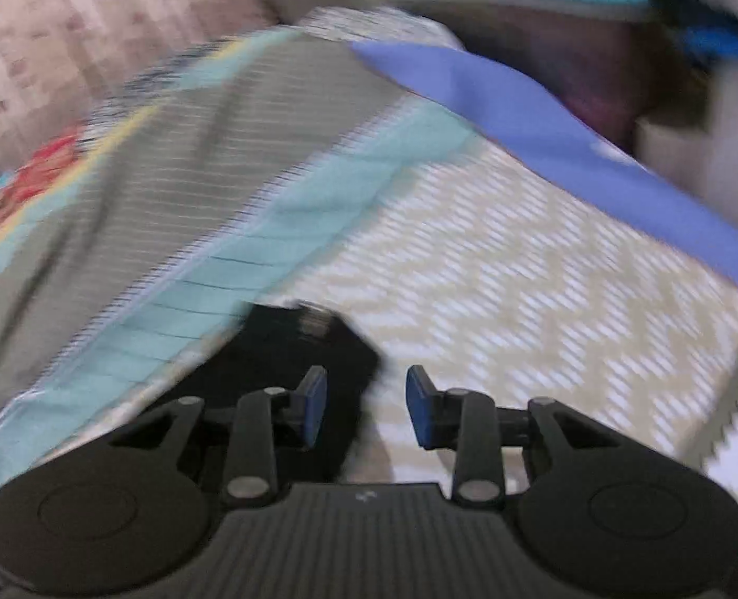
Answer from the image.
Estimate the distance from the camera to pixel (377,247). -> roughly 316 mm
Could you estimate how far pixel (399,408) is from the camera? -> roughly 224 mm
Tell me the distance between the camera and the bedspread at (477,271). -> roughly 266 mm
